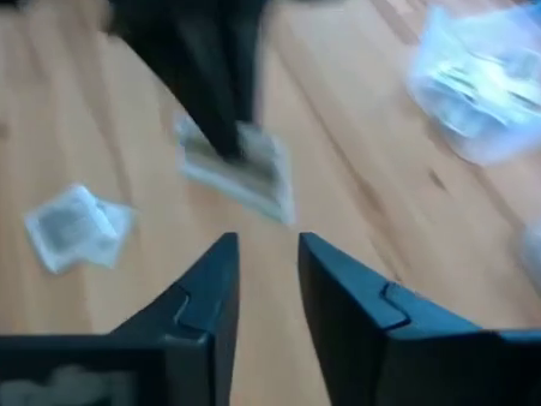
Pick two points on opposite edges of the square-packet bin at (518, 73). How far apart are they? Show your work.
Actual size ≈ 14.3 cm
Opposite edges: (508, 9), (539, 146)
Size in pixels = √((539 - 508)² + (146 - 9)²) = 140 px
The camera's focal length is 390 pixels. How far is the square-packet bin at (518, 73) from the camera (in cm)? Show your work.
Depth = focal length × actual size / size in pixels = 390 × 14.3 / 140 = 39.8 cm
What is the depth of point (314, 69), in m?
0.412
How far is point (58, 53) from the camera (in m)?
0.402
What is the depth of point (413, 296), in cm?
7.0
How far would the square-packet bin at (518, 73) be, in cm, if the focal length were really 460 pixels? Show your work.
Depth = focal length × actual size / size in pixels = 460 × 14.3 / 140 = 47.0 cm
